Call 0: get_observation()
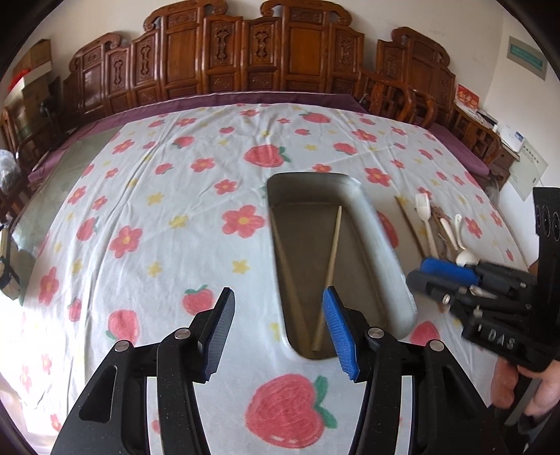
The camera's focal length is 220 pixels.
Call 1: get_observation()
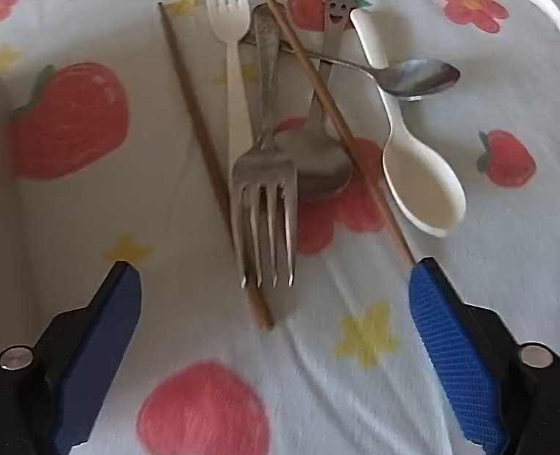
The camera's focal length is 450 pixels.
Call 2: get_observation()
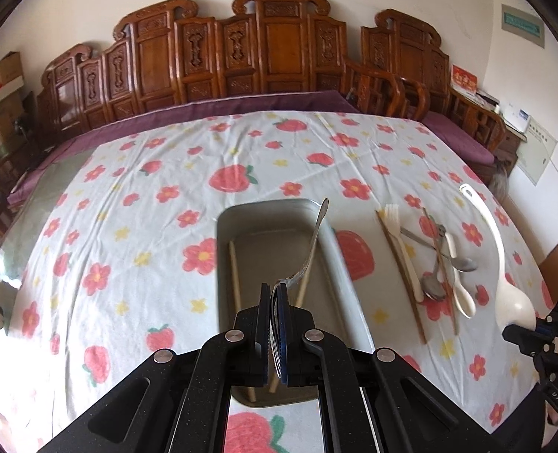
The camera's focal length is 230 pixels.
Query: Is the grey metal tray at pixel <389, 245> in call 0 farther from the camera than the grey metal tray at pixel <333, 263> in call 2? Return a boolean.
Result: false
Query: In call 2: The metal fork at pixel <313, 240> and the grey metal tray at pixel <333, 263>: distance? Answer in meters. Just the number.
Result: 0.055
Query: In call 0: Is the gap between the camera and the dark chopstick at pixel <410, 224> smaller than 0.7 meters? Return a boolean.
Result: true
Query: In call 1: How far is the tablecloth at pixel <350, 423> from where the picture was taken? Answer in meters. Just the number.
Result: 0.161
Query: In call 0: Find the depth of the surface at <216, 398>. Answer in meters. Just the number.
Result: 0.152
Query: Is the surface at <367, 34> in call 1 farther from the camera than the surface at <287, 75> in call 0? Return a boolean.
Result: false
